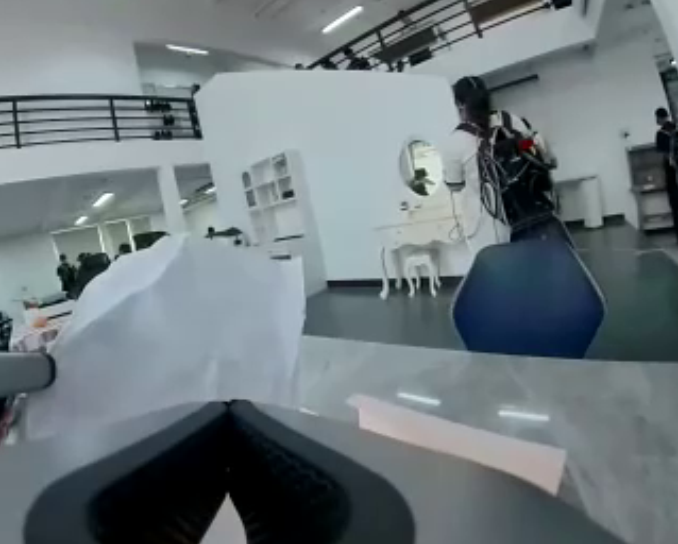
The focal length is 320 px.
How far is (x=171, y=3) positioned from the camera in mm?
4366

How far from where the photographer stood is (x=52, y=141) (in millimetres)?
3036

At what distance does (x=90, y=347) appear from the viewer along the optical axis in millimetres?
167

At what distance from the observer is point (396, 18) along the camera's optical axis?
13.569ft

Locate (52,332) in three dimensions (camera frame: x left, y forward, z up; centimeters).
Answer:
(139.6, 117.3, -34.6)

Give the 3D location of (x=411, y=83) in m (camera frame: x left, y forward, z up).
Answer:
(-0.836, 3.114, 1.899)

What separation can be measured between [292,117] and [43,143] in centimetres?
350.9

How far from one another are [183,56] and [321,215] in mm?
5048

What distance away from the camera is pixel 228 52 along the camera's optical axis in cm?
556.1

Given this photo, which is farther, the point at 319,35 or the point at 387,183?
the point at 319,35

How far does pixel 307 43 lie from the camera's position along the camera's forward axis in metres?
7.444

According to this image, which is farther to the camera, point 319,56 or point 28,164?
point 319,56

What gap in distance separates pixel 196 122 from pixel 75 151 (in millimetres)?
2464

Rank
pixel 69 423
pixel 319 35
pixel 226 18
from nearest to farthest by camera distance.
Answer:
1. pixel 69 423
2. pixel 226 18
3. pixel 319 35

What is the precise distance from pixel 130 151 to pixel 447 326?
4.657 meters

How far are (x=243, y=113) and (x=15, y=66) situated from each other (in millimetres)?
3526

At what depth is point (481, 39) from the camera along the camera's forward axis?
367.5 centimetres

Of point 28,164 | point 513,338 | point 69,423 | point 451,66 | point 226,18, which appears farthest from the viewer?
point 226,18

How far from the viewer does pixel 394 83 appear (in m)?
3.192

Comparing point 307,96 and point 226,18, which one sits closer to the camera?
point 307,96

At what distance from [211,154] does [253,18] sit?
4177 mm

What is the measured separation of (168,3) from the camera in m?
4.329

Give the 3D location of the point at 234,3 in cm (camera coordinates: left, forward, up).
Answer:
(189.4, 543.9, 594.1)
